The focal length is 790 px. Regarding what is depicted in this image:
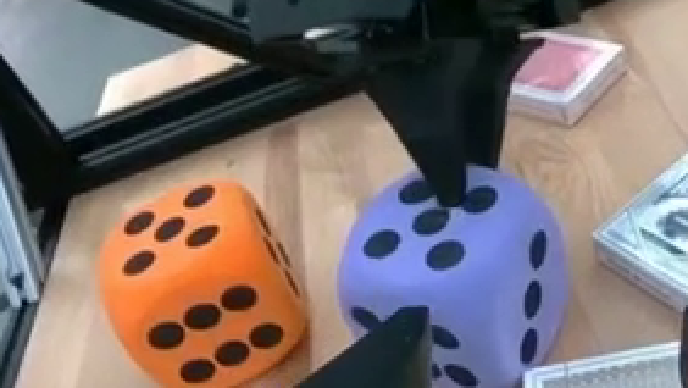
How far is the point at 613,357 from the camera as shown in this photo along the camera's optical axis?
1.063 ft

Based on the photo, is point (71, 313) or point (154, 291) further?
point (71, 313)

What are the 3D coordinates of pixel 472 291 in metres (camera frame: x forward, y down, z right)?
(0.306, 0.038, 0.051)

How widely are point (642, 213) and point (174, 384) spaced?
0.249 m

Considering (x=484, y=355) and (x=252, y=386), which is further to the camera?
(x=252, y=386)

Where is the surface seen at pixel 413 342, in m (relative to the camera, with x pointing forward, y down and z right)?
(0.091, 0.017, 0.008)

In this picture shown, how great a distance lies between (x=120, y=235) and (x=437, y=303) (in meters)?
0.186

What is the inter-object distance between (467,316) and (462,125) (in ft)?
0.263

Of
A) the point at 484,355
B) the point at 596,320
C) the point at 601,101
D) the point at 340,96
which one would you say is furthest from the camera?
the point at 340,96

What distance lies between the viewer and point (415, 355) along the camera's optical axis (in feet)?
0.292

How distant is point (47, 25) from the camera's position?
11.152 feet

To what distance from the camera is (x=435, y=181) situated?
0.337 meters

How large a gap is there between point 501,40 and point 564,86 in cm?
15.9

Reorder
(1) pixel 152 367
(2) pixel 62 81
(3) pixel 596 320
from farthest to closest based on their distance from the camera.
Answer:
(2) pixel 62 81, (1) pixel 152 367, (3) pixel 596 320

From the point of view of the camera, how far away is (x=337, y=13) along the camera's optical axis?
0.274 meters

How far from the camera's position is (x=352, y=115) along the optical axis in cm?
58.0

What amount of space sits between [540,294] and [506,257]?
35 mm

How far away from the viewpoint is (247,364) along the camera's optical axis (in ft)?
1.356

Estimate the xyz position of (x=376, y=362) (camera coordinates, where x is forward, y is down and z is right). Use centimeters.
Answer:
(8.5, 1.8, 0.4)

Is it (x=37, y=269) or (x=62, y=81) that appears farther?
(x=62, y=81)

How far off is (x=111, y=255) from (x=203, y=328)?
6.1cm

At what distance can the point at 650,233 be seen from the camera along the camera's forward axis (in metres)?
0.364

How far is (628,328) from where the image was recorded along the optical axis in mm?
352
